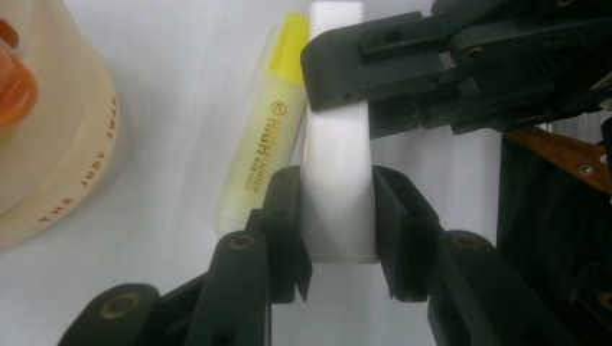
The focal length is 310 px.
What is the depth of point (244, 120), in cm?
15.9
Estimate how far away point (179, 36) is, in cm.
16.0
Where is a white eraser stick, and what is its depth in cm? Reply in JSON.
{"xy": [338, 215], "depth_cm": 8.6}
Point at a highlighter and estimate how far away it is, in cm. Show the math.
Location: (261, 154)
Edges: (247, 120), (295, 137)
Apparent size = sqrt((295 - 247)**2 + (137 - 120)**2) = 51 px
Real size ~ 2.4 cm
Distance from the camera = focal length * real size / apparent size = 310 * 2.4 / 51 = 14.6 cm
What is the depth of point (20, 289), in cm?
12.1
